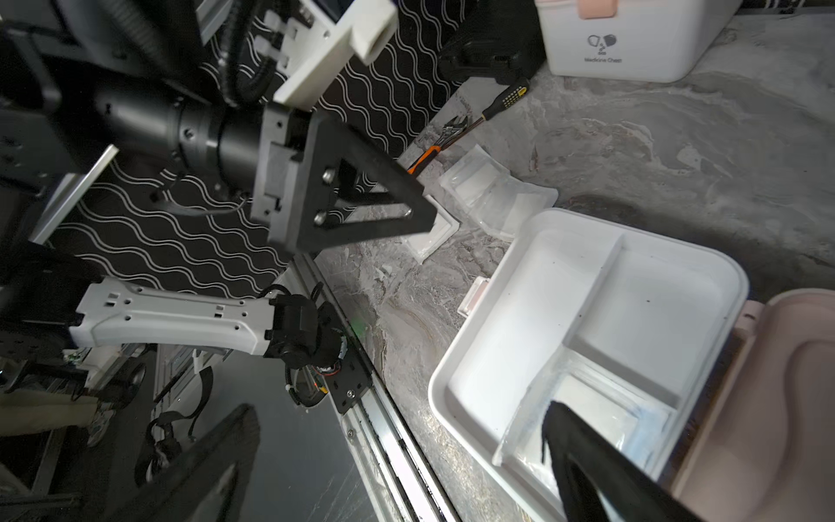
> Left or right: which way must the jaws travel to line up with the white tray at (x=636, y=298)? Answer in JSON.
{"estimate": "right"}
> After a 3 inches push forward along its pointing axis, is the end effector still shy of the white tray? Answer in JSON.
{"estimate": true}
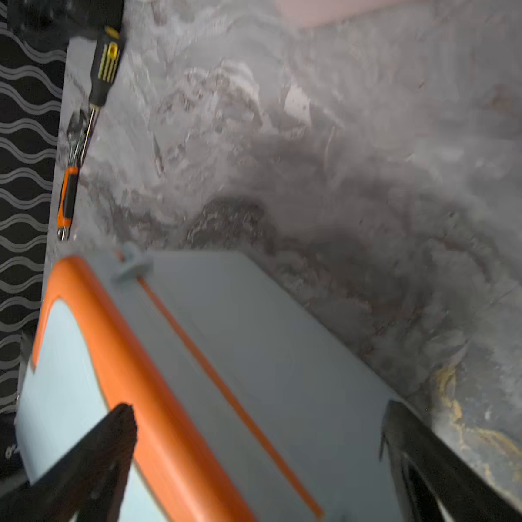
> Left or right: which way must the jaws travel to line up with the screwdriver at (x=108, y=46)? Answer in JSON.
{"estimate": "left"}
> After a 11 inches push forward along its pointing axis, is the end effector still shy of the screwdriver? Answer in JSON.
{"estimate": true}
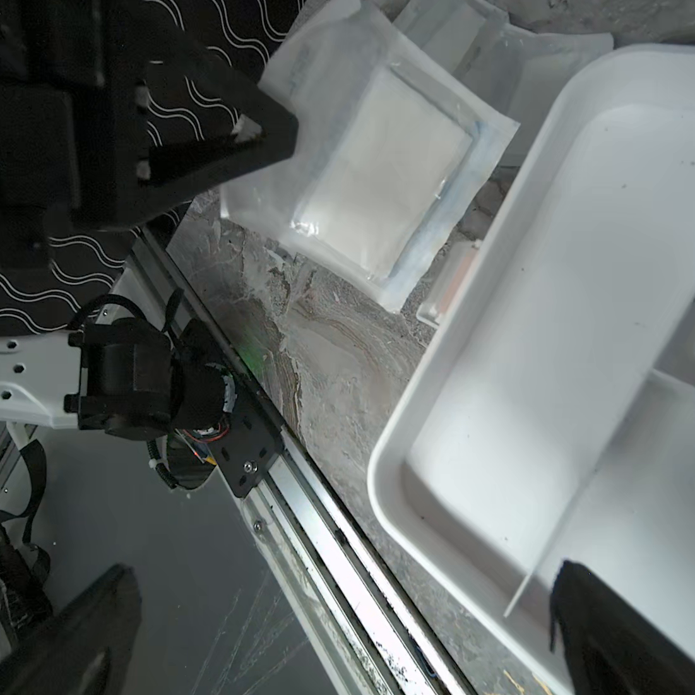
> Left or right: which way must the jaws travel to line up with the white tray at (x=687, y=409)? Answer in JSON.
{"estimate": "right"}
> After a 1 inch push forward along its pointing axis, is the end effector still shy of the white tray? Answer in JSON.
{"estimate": true}
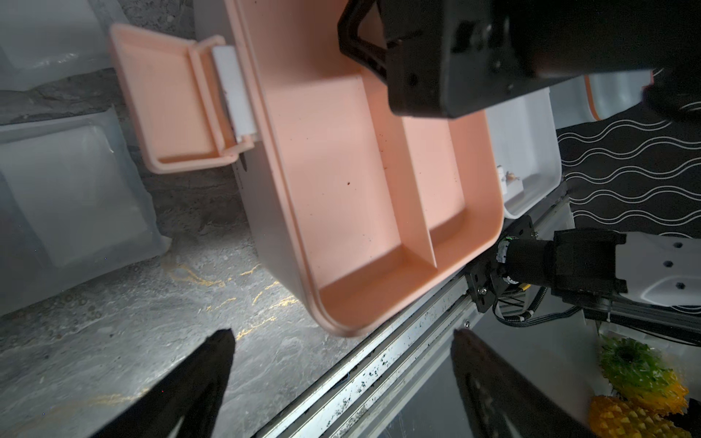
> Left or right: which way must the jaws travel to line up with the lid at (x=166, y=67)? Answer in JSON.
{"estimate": "left"}
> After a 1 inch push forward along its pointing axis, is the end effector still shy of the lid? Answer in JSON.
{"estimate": true}
